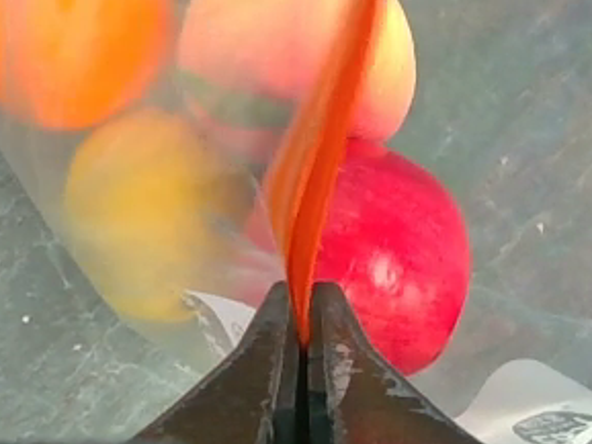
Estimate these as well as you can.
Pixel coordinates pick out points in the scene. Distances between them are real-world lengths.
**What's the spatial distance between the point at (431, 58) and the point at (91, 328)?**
23.0 centimeters.

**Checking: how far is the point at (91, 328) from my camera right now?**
36.6 centimeters.

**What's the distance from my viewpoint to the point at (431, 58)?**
43.9 centimeters.

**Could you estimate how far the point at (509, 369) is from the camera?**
44.3 centimeters.

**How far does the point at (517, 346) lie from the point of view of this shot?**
44.7 centimeters.

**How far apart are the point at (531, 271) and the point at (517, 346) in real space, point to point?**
4.4 centimeters.

